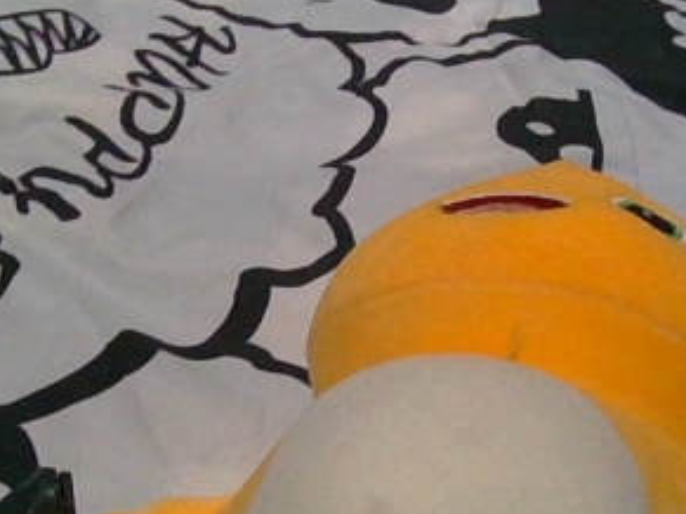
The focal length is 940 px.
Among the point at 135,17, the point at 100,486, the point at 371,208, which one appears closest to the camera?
the point at 100,486

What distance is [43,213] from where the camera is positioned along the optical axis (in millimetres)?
387

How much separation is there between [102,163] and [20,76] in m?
0.096

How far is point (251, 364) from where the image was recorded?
0.326 m

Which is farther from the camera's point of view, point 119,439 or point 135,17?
point 135,17

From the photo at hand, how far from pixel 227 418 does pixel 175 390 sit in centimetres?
2.1

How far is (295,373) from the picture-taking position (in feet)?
1.063

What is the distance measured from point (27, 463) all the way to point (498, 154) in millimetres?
271

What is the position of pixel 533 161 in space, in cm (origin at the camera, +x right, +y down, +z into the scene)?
(9.2, -4.6, 45.3)

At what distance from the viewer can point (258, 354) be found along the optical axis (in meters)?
0.330

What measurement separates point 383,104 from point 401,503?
41.9 centimetres

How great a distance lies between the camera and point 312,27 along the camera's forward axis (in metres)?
0.574

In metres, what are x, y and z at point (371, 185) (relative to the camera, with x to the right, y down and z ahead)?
(0.013, -0.033, 0.430)

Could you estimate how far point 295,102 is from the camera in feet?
1.614

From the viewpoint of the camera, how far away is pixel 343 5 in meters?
0.607

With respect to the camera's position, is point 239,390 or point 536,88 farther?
point 536,88

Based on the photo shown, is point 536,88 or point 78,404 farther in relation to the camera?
point 536,88

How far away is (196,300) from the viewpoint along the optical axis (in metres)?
0.351

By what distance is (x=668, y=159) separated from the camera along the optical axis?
464mm

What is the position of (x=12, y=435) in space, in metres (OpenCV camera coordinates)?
(-0.101, 0.055, 0.288)

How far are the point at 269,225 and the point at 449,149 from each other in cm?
11.1

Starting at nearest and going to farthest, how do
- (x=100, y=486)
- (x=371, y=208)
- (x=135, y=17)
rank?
(x=100, y=486) → (x=371, y=208) → (x=135, y=17)

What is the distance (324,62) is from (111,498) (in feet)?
1.067
